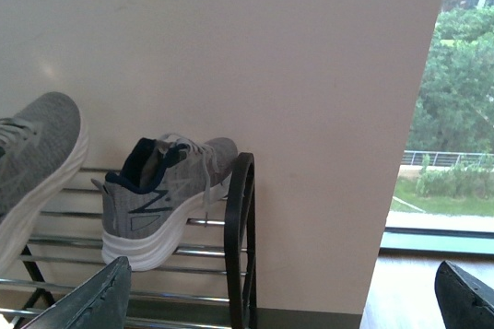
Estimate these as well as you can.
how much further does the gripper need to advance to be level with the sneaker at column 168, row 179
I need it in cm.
28.6

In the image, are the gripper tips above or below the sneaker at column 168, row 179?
below

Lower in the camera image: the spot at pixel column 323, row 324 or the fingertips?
the spot at pixel column 323, row 324

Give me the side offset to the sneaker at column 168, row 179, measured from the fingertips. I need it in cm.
left 10.5

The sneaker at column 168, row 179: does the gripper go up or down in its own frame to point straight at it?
down

